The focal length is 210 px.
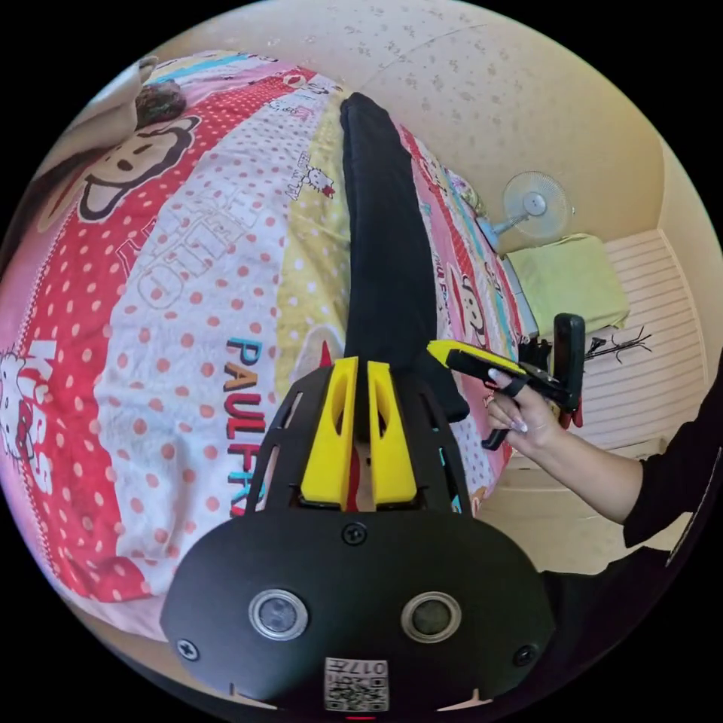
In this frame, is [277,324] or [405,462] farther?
[277,324]

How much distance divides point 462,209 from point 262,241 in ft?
4.12

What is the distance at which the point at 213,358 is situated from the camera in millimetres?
107

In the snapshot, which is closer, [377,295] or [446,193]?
[377,295]

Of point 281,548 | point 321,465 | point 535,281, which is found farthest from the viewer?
point 535,281

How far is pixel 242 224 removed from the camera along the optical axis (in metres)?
0.13

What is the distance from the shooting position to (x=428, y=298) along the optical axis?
0.28 m

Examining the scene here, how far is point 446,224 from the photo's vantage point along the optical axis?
56.5cm

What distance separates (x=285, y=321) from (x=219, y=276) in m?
0.06

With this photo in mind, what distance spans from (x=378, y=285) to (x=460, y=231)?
28.42 inches

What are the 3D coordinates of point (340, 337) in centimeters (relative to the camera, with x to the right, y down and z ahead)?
(-2.0, -2.7, 18.1)

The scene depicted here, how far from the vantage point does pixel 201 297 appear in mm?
107

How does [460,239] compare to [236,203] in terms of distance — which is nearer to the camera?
[236,203]

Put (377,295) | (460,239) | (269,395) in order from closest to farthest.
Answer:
(269,395) < (377,295) < (460,239)

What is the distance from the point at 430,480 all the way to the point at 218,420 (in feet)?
0.36

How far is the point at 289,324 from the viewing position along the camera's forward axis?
148 millimetres

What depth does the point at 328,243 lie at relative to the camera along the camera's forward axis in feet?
0.65

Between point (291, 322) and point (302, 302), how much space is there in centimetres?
2.2

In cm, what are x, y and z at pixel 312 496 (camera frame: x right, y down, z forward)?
(-1.7, 4.1, 6.1)

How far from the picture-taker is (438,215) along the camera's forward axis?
536 mm

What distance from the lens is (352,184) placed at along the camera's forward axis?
0.777 feet

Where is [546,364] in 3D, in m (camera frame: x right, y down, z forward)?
(0.841, -0.023, 0.763)

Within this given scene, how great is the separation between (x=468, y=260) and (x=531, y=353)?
582 mm
